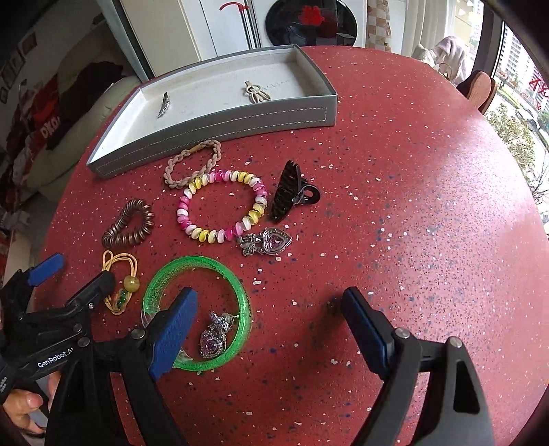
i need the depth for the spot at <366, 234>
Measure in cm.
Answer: 13.3 centimetres
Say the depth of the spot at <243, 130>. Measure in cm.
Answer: 18.0 centimetres
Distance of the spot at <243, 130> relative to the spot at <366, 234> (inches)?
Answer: 5.5 inches
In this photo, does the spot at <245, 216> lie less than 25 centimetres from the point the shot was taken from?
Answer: Yes
